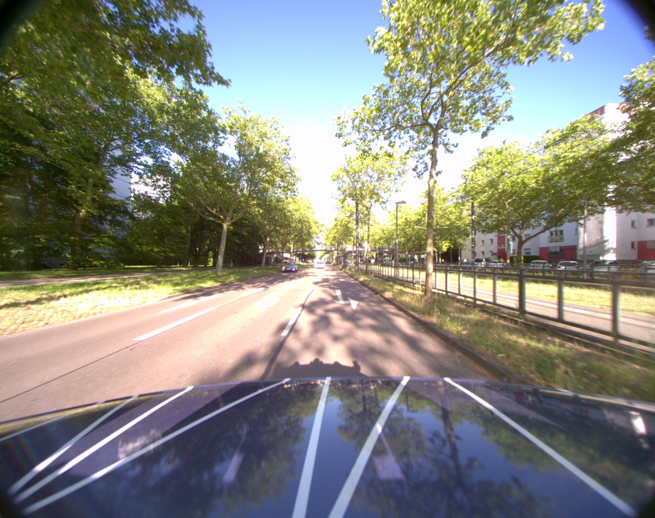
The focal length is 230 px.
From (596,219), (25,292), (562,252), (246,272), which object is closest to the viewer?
(25,292)

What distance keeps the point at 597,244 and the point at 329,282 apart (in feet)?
126

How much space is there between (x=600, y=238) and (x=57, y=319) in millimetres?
49952

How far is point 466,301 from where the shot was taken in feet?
20.2

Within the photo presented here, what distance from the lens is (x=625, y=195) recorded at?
18059mm

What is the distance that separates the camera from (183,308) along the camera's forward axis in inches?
341

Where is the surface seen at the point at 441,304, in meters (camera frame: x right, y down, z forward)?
(3.37, 1.33, 6.76)

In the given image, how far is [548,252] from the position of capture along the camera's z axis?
40.8 metres

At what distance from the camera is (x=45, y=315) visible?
22.9 feet

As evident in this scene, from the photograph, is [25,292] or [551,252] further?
[551,252]

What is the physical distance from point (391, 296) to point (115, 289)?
1218cm

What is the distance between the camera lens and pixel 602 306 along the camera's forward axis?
726cm

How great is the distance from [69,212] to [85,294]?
16.6m

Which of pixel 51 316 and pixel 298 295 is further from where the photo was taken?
pixel 298 295

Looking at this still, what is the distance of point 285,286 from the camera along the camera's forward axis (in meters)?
15.0

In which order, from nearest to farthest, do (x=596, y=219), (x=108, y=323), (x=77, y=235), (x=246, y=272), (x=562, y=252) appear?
(x=108, y=323)
(x=77, y=235)
(x=246, y=272)
(x=596, y=219)
(x=562, y=252)

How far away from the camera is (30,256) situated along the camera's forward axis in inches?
615

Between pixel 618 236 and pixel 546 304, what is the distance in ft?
123

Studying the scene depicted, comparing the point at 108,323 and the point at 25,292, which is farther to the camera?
the point at 25,292

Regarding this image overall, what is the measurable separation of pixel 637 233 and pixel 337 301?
45182 millimetres

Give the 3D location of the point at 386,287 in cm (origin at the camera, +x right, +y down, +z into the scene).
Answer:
(300, 145, 1171)

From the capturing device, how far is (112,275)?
56.0 feet

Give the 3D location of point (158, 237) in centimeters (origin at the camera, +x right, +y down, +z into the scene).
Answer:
(-1856, -232, 2550)
